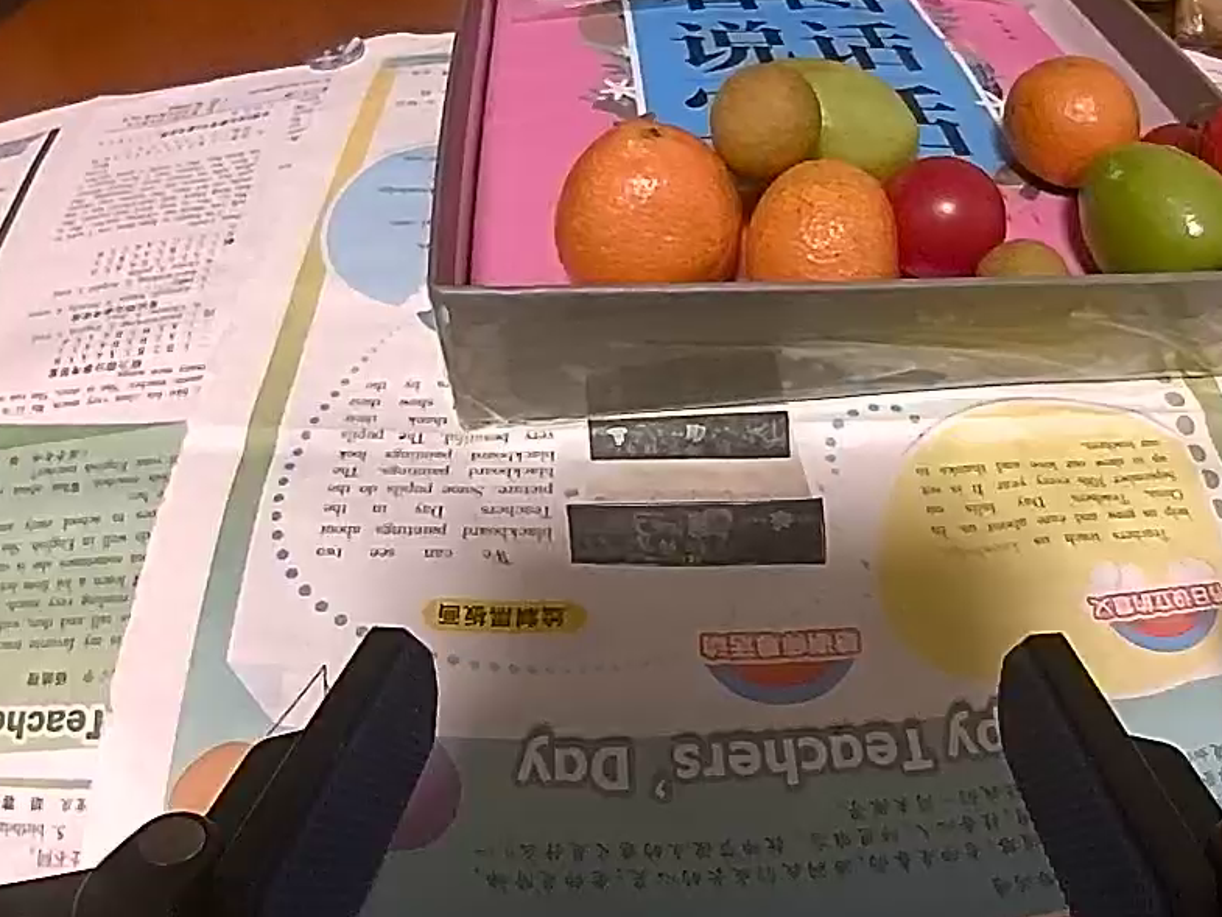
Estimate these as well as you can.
Question: Is the breadth of the yellow-green fruit located at (766, 119) smaller than 6.4 centimetres? Reply YES or NO.
Answer: YES

